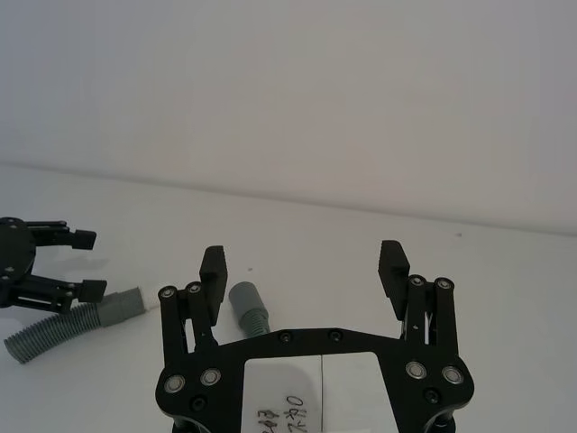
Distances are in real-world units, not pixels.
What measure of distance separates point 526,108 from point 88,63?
0.501 m

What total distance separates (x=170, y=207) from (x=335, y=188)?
215 millimetres

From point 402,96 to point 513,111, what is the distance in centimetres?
11.5

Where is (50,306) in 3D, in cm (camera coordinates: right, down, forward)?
(-17.6, 6.6, 25.8)

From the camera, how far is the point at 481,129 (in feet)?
1.256

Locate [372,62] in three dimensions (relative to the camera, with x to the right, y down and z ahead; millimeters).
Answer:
(85, -159, 364)

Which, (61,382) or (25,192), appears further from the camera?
(25,192)

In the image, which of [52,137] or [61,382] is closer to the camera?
[61,382]

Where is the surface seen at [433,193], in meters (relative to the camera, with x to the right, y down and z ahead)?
(0.177, -0.028, 0.437)

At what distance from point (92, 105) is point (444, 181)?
0.460m

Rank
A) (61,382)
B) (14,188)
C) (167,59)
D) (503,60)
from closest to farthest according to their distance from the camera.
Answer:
(61,382) → (503,60) → (167,59) → (14,188)

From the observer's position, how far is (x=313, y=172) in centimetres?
45.6

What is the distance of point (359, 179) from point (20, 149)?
19.89 inches

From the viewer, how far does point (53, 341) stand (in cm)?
28.2

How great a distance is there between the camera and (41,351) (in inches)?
10.95

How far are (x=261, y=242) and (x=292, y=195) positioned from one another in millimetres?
102

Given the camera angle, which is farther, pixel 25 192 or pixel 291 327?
pixel 25 192

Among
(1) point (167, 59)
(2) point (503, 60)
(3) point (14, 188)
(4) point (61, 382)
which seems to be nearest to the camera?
(4) point (61, 382)

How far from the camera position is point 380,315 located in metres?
0.327

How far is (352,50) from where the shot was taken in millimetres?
360

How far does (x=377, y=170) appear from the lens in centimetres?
43.6

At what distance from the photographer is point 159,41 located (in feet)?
1.305

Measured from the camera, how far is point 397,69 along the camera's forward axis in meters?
0.363
